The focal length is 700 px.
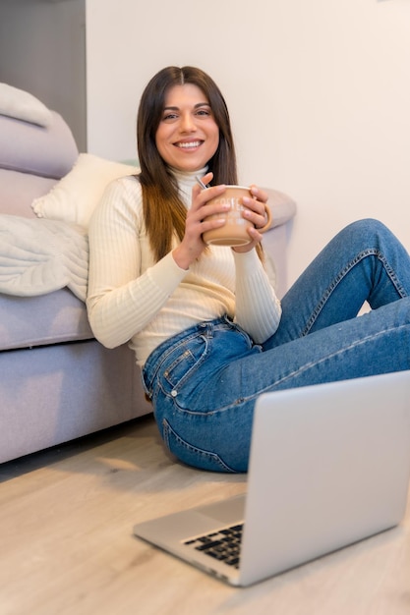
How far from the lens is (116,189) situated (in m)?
1.33

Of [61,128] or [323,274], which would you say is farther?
[61,128]

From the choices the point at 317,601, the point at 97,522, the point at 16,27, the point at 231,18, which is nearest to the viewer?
the point at 317,601

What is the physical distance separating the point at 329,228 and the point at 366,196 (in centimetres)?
15

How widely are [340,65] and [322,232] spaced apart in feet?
1.68

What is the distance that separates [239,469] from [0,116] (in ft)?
3.79

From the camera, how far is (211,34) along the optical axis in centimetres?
234

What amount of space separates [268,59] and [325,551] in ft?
5.76

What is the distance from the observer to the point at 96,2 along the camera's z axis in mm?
2537

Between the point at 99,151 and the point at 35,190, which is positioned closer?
the point at 35,190

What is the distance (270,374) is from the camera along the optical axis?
114cm

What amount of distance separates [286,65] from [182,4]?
1.49 feet

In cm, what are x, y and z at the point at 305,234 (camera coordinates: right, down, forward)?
(32, -24, 224)

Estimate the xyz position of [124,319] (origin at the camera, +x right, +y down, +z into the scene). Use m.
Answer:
(-0.14, 0.02, 1.21)

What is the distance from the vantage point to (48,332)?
129cm

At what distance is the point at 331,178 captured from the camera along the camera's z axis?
7.16ft

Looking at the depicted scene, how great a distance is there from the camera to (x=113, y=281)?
4.16 feet

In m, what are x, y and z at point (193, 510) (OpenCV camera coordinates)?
(-0.02, 0.30, 1.02)

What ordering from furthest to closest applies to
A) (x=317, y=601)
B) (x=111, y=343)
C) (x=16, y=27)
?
(x=16, y=27) → (x=111, y=343) → (x=317, y=601)

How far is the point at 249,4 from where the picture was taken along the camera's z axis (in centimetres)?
226

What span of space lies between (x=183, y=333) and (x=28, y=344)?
0.92ft

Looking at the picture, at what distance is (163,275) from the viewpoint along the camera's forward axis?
118 centimetres

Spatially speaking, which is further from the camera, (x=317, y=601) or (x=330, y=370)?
(x=330, y=370)
